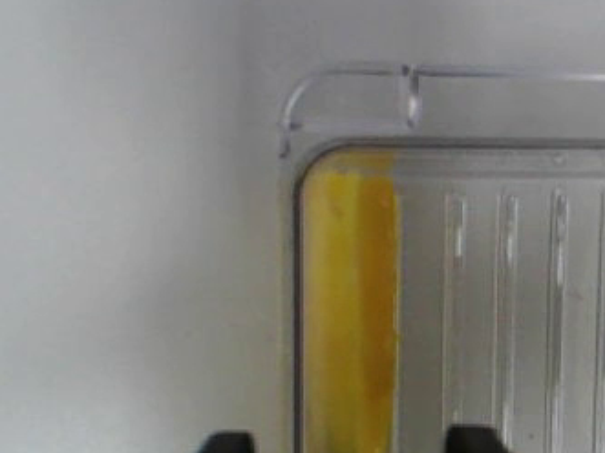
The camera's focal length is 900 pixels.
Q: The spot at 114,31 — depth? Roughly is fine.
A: Roughly 0.18 meters.
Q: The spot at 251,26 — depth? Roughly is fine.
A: Roughly 0.18 meters.
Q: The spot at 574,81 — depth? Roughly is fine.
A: Roughly 0.19 meters.
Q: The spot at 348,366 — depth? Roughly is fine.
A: Roughly 0.12 meters.
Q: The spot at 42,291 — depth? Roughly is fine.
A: Roughly 0.18 meters.
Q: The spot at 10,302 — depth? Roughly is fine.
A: Roughly 0.18 meters.
